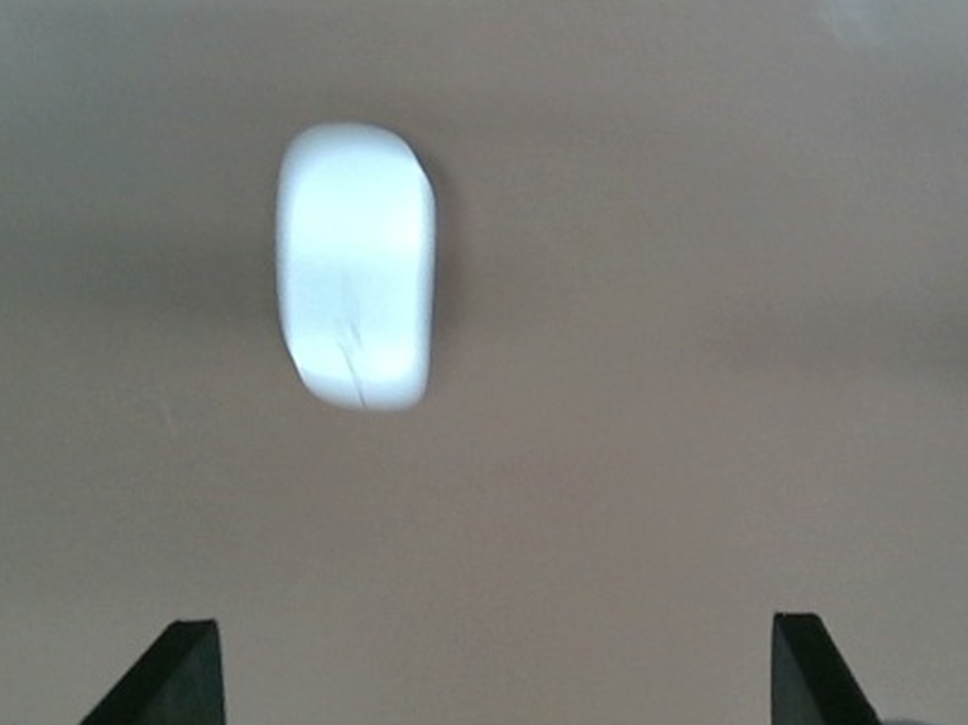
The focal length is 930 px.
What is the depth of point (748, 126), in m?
0.378
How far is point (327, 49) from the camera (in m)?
0.370
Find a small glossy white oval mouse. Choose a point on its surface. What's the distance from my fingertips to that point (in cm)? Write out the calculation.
Where the fingertips would meet: at (501, 633), depth ~ 16.4 cm
Small glossy white oval mouse: at (356, 200), depth ~ 38.1 cm
Ahead = object depth - fingertip depth = 38.1 - 16.4 = 21.7 cm
Right of the fingertips ~ -7.3 cm
Down from the fingertips ~ -9.6 cm
Distance = sqrt(ahead**2 + right**2 + down**2) = sqrt(21.7**2 + (-7.3)**2 + (-9.6)**2) = 24.8 cm
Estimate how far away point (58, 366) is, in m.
0.416
